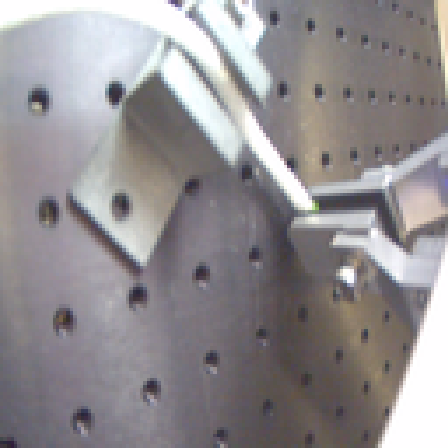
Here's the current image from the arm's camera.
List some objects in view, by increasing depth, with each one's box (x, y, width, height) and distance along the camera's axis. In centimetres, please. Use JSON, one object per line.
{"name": "metal angle bracket", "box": [70, 42, 175, 228], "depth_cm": 10.6}
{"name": "metal block", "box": [192, 0, 81, 105], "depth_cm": 10.7}

